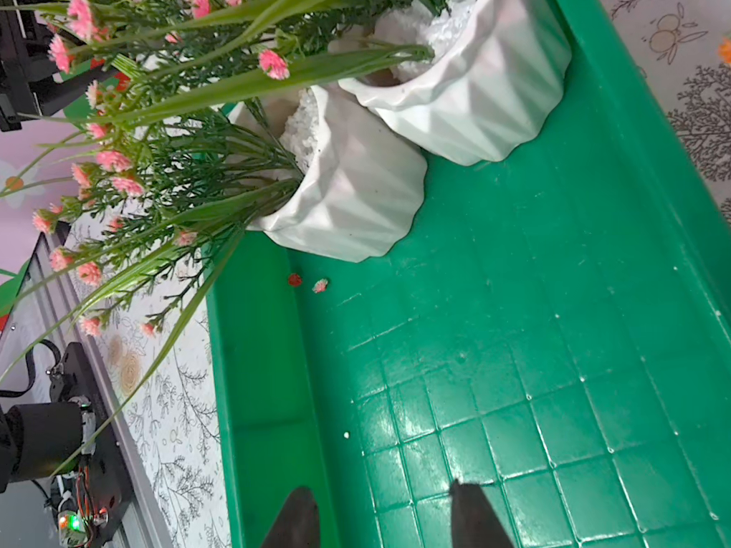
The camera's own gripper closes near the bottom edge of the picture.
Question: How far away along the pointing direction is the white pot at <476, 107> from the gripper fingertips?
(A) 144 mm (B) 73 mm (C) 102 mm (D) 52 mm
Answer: A

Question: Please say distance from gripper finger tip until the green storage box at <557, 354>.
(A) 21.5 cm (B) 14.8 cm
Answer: B

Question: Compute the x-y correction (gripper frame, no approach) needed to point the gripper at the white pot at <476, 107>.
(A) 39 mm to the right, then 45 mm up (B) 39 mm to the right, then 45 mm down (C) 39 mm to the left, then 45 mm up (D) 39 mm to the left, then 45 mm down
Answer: A

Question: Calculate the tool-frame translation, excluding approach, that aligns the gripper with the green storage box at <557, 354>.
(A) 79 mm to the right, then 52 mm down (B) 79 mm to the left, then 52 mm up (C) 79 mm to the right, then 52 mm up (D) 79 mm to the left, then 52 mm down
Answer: A

